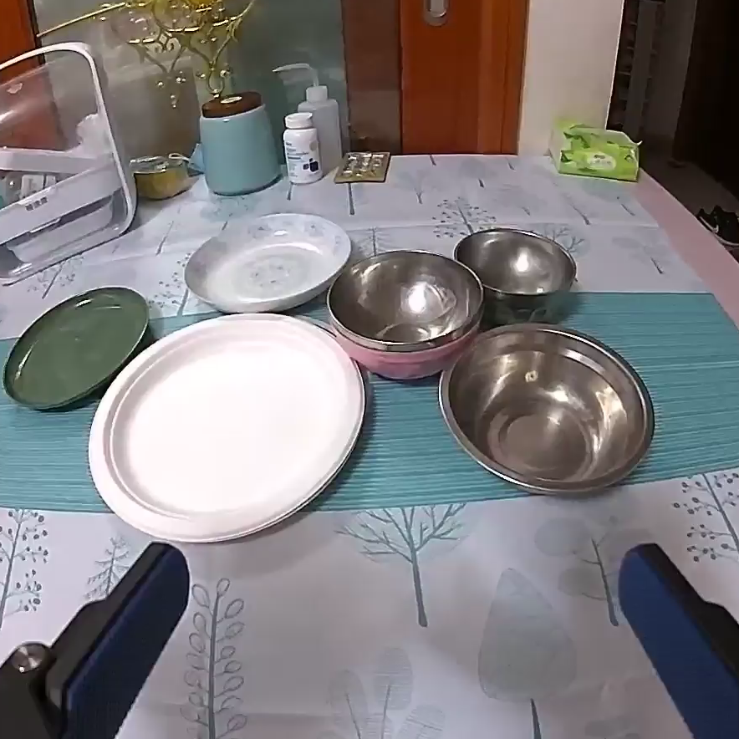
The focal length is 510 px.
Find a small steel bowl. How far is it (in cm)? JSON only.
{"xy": [391, 299], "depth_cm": 42.1}
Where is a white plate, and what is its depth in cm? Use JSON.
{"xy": [233, 420], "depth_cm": 39.2}
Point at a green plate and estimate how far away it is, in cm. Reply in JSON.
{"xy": [75, 348], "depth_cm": 44.8}
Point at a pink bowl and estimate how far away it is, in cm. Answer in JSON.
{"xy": [391, 363], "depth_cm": 37.4}
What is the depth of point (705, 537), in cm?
31.3
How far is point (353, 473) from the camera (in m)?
0.360
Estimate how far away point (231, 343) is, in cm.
45.0
